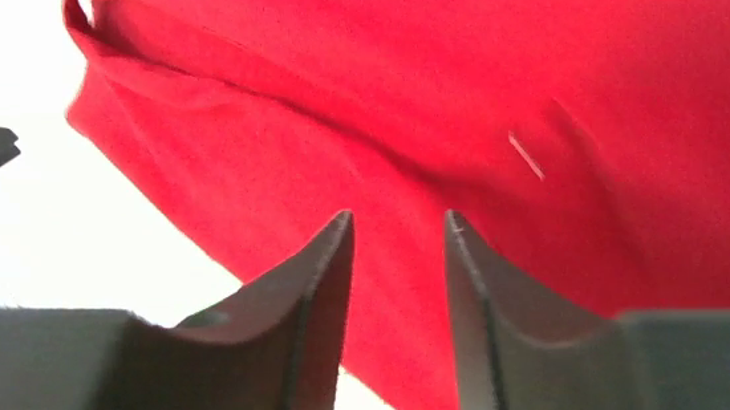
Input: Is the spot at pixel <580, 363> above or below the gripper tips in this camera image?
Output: The spot at pixel <580, 363> appears below the gripper tips in the camera image.
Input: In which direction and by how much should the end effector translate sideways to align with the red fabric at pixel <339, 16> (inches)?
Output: Just about 1.1 inches left.
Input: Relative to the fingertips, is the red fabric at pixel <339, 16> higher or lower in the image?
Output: In the image, the red fabric at pixel <339, 16> appears higher than the fingertips.
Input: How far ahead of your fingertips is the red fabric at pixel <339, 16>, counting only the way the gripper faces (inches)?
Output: 5.0 inches.
